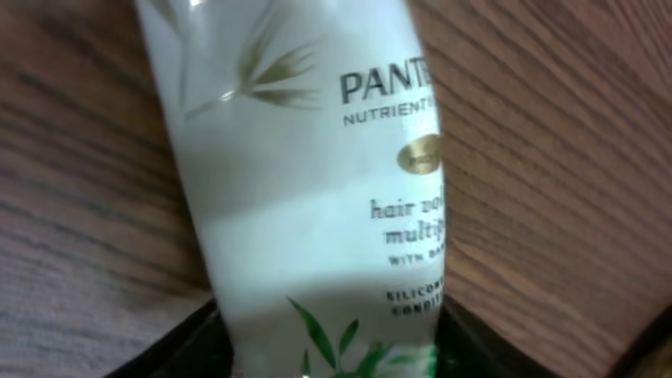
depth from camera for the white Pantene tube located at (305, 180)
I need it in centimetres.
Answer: Approx. 7.1 centimetres
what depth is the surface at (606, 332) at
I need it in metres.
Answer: Approx. 0.215 metres
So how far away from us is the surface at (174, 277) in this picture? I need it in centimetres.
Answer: Approx. 10.3 centimetres
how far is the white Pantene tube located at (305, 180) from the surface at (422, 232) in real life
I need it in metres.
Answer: Approx. 0.027 metres
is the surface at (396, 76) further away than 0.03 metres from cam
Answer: Yes
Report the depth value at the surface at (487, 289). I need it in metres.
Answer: Approx. 0.161 metres
